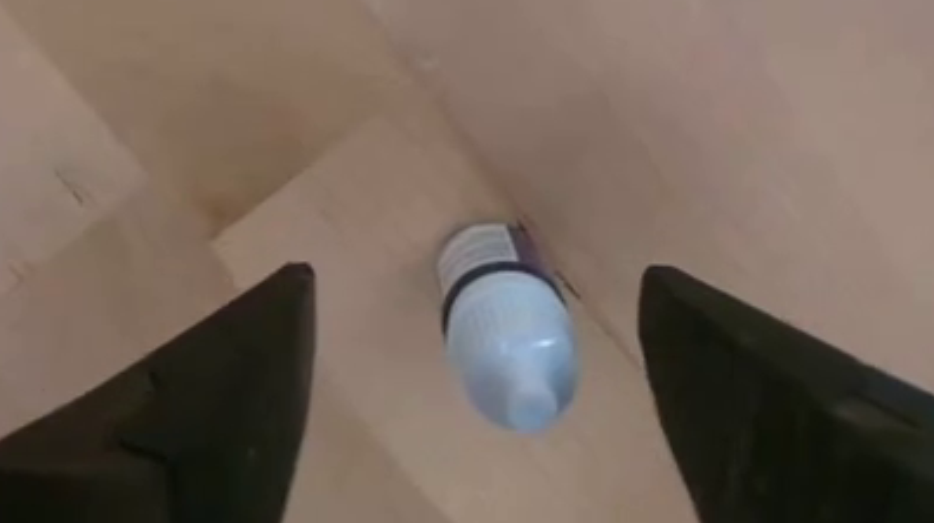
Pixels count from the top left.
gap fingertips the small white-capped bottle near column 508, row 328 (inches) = 0.6
